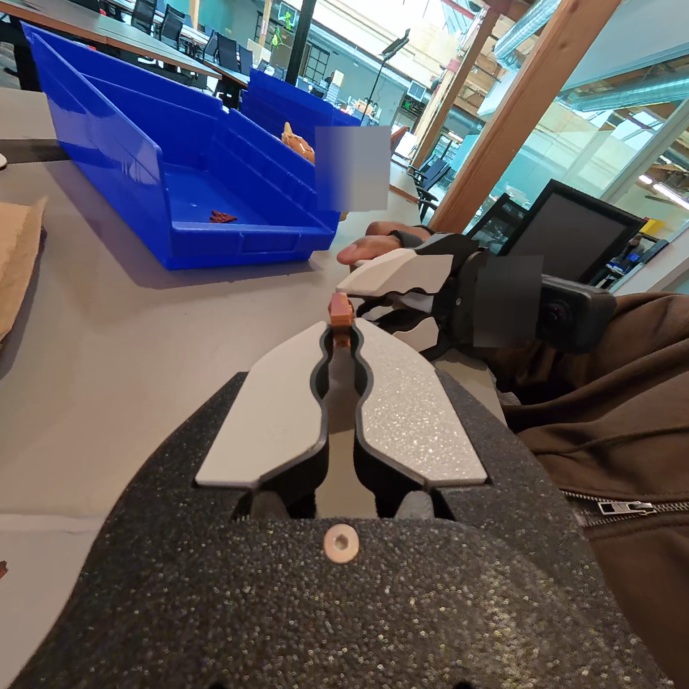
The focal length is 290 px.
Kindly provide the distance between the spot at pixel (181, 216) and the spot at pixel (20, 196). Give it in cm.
13.0 centimetres
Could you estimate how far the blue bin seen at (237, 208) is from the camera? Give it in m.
0.430 metres
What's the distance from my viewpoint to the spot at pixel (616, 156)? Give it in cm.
289.5 centimetres
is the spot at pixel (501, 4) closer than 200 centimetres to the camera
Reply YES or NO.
NO
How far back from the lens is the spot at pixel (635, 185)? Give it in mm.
3447 millimetres
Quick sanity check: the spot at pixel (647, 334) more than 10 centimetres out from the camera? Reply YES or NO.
YES
